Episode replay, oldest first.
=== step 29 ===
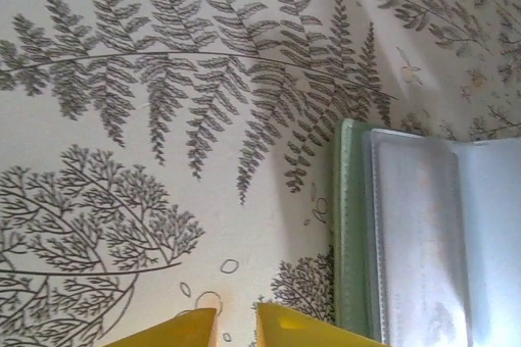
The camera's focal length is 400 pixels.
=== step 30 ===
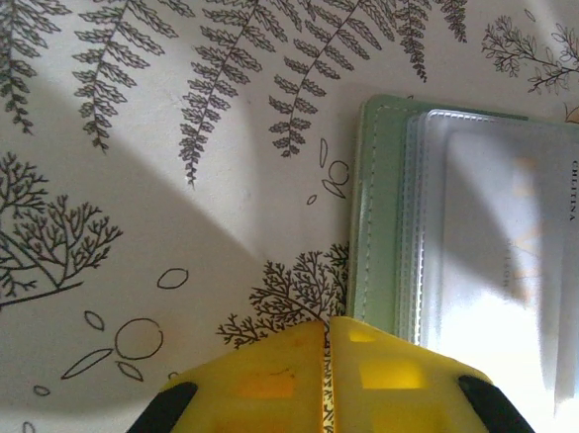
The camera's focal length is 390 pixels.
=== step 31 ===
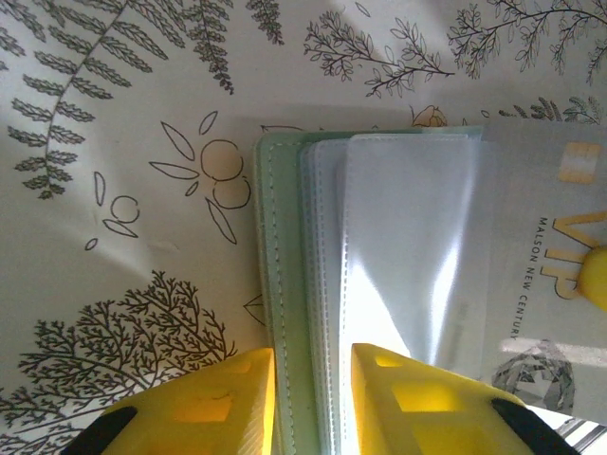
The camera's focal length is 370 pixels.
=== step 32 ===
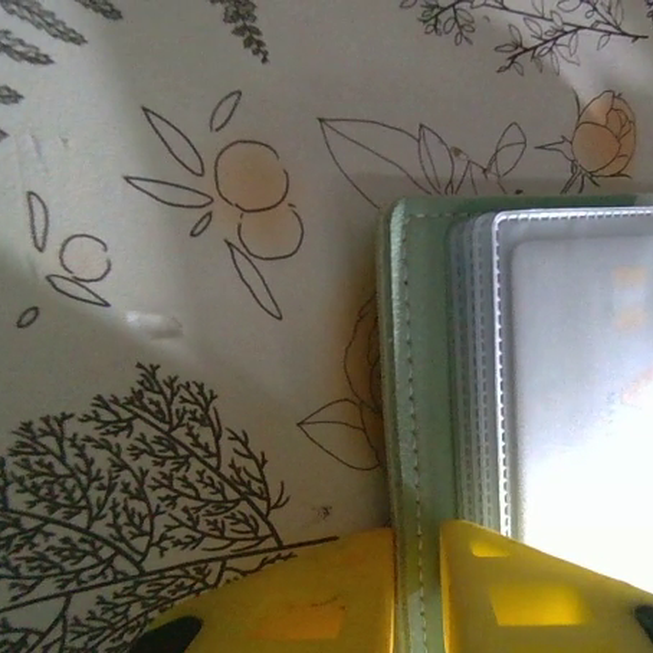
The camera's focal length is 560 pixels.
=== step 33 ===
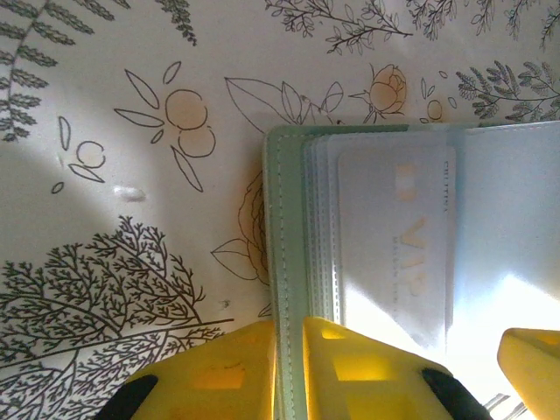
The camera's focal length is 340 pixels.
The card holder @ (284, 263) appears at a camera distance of 96 mm.
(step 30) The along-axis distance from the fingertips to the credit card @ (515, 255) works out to 18 mm.
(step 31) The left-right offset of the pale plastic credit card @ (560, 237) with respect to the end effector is 81 mm to the right.
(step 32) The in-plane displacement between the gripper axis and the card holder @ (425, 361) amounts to 1 mm to the right and 30 mm up.
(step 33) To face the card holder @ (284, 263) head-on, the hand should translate 1 mm to the left and 17 mm up.
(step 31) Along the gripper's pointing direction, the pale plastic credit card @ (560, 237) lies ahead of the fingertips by 38 mm.
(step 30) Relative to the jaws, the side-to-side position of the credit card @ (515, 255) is 51 mm to the right.
